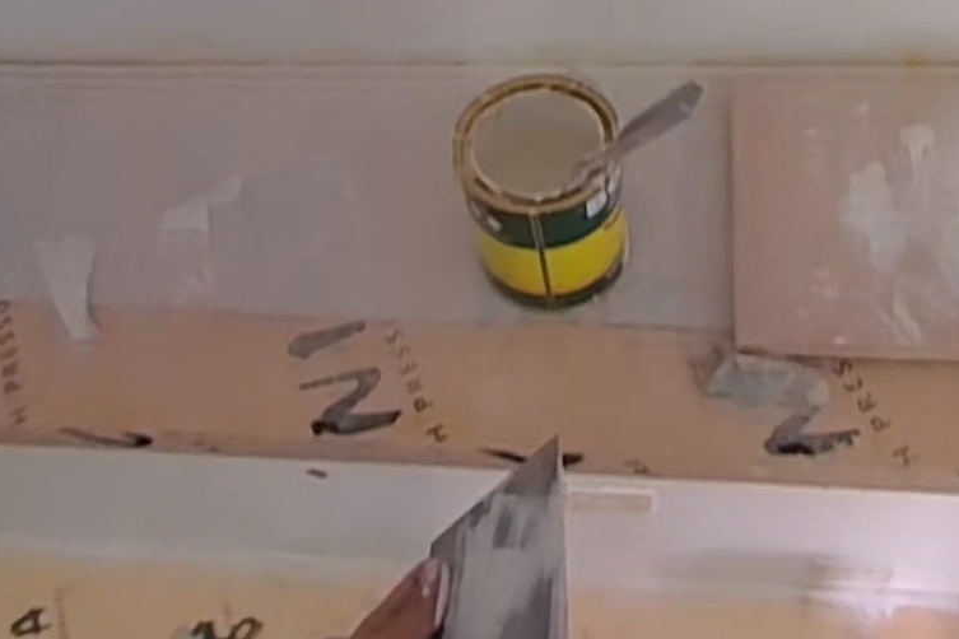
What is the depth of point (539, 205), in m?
0.63
